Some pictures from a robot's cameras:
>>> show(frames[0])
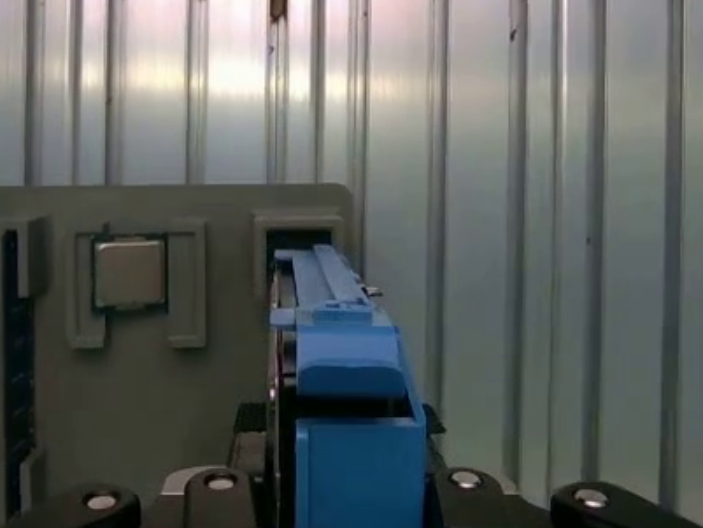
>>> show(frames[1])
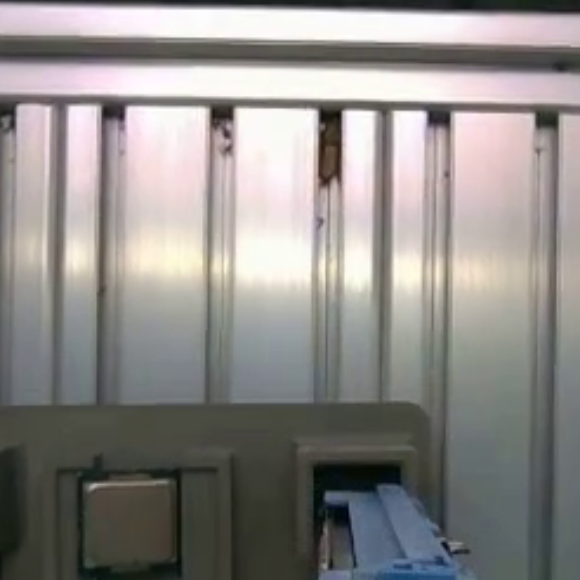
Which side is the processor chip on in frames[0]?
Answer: left
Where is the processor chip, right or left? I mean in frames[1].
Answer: left
